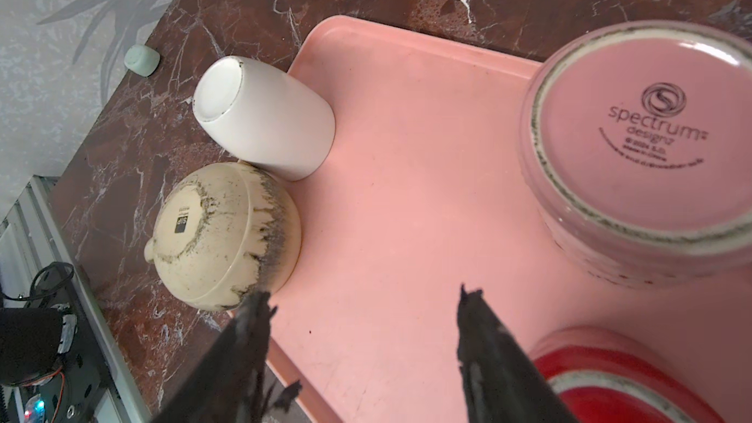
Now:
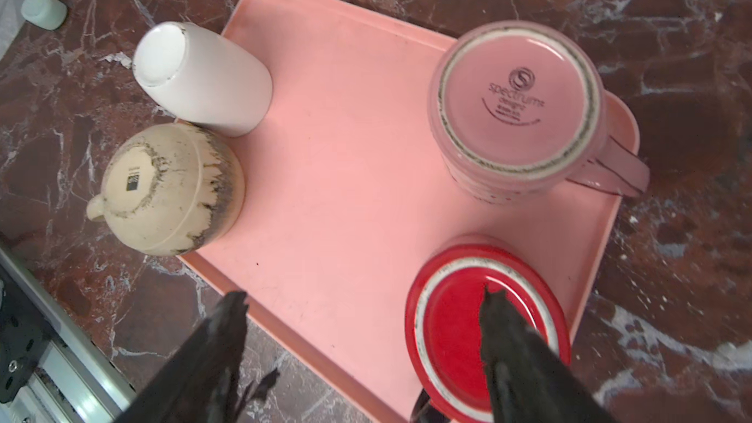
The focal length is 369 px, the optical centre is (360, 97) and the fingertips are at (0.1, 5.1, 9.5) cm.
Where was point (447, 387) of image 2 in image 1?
out of view
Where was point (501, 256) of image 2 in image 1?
[643, 374]
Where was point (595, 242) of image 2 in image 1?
out of view
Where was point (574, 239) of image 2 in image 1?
out of view
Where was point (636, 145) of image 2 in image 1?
out of view
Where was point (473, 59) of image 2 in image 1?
[582, 73]
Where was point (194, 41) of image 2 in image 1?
[250, 74]
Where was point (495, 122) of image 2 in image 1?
[624, 163]
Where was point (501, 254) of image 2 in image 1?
[642, 369]
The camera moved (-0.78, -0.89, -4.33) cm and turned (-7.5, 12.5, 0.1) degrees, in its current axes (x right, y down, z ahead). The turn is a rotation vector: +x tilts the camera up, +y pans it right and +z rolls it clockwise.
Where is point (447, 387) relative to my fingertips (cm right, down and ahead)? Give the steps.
In image 1: out of view, so can't triangulate
Depth by eye: about 18.6 cm
Right of the camera: about 4.4 cm
Down from the camera: about 13.7 cm
From the fingertips = (right, down, depth) - fingertips = (4.4, 13.7, 18.6) - (0.1, 5.1, 9.5) = (4.3, 8.6, 9.1) cm
Between the fingers? no
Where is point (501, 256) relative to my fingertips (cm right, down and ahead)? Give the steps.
In image 1: (643, 374)
Lens distortion: small
With the camera's turn undone = (643, 374) rotated by (7.5, -12.5, -0.1) degrees = (517, 278)
Disparity in y = 278 - 256 = 22 px
Pixels from centre = 278 - 97 = 181 px
Depth = (focal length * move down - pixels from centre * move ahead) / disparity = (369 * (-0.89) - 181 * (-4.33)) / 22 = (-328.41 - (-783.73)) / 22 = 455.32 / 22 = 20.7 cm
Right of the camera: about 7.9 cm
Down from the camera: about 8.3 cm
From the fingertips = (right, down, depth) - fingertips = (7.9, 8.3, 20.7) - (0.1, 5.1, 9.5) = (7.8, 3.2, 11.2) cm
Between the fingers? no
